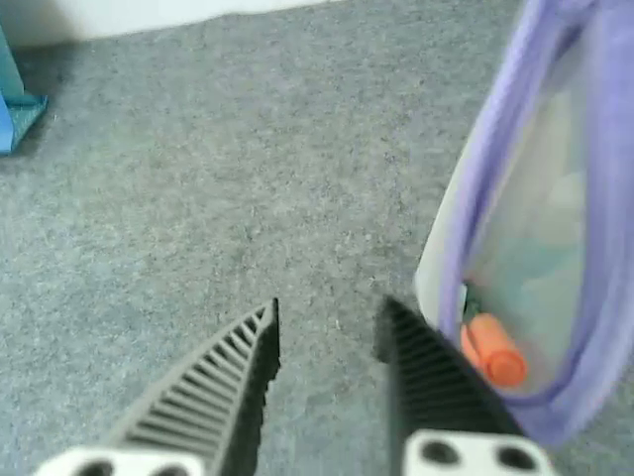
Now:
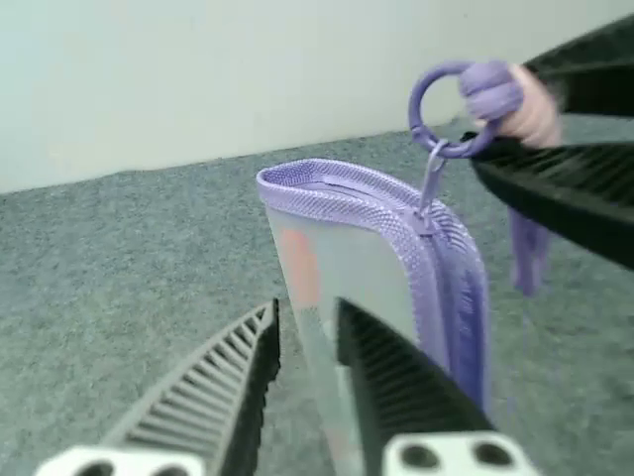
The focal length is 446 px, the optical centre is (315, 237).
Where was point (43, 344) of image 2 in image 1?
[161, 182]
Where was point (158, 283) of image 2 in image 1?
[264, 132]
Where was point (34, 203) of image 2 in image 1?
[144, 46]
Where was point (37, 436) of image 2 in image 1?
[160, 261]
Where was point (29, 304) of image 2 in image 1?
[146, 145]
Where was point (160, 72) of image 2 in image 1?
out of view
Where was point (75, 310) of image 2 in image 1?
[189, 154]
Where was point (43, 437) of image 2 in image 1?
[165, 262]
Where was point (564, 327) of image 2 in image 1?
out of view
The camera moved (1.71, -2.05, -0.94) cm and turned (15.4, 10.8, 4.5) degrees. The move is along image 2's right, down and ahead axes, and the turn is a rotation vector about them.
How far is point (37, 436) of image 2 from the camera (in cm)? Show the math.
In image 1: (160, 261)
Lens distortion: small
With the camera's turn undone = (160, 261) rotated by (-15.4, -10.8, -4.5) degrees = (52, 413)
Parallax in y = 413 - 436 = -23 px
Pixels from centre = 413 - 237 = 176 px
Depth = (focal length × move down - pixels from centre × move ahead) / parallax = (446 × (-2.05) - 176 × (-0.94)) / (-23) = (-914.3 - (-165.44)) / (-23) = -748.86 / (-23) = 32.6 cm
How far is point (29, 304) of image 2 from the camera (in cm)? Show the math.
In image 1: (146, 145)
Lens distortion: small
With the camera's turn undone = (146, 145) rotated by (-15.4, -10.8, -4.5) degrees = (42, 282)
Parallax in y = 282 - 304 = -22 px
Pixels from centre = 282 - 237 = 45 px
Depth = (focal length × move down - pixels from centre × move ahead) / parallax = (446 × (-2.05) - 45 × (-0.94)) / (-22) = (-914.3 - (-42.3)) / (-22) = -872 / (-22) = 39.6 cm
